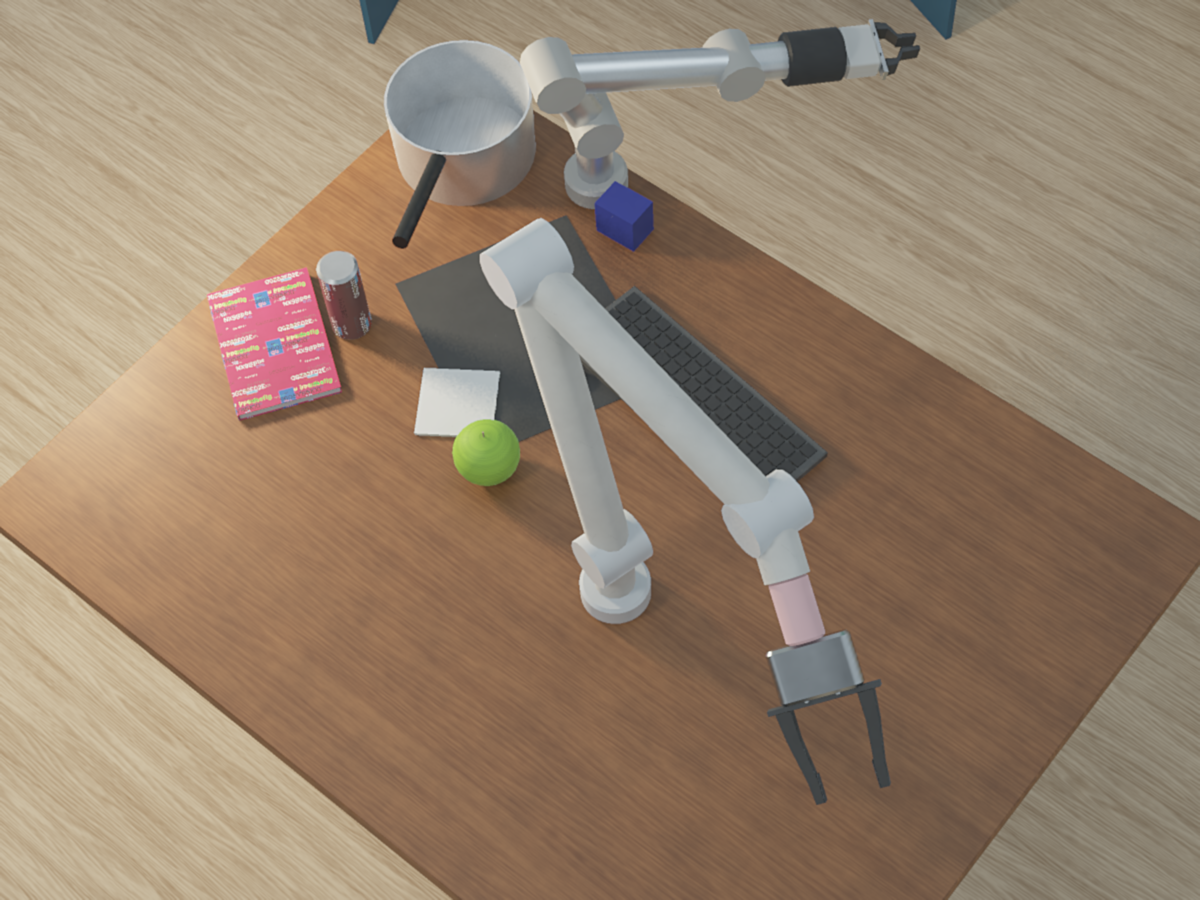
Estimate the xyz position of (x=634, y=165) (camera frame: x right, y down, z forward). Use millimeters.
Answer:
(66, -544, 3960)

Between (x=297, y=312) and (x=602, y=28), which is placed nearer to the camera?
(x=297, y=312)

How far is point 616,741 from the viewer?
2.433 m

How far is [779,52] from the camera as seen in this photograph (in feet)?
9.088

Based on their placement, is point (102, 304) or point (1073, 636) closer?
point (1073, 636)

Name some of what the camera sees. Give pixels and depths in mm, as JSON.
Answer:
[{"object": "pot", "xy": [459, 118], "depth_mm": 2924}, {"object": "book", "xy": [273, 344], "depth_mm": 2729}]

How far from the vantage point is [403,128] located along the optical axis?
2907mm

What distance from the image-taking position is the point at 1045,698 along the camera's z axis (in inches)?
95.93

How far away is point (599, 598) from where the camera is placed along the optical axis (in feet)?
8.174

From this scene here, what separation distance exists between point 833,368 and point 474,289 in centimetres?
49.2

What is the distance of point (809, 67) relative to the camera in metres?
2.769

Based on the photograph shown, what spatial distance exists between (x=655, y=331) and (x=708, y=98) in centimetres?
143.9

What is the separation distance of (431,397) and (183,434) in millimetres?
324

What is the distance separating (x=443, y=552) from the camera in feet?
8.443

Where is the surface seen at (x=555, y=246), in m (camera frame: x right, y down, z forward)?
(-0.045, -0.204, 2.081)

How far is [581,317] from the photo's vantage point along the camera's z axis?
2.094 meters

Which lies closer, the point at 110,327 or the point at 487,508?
the point at 487,508

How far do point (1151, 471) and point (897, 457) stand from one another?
1.113 meters
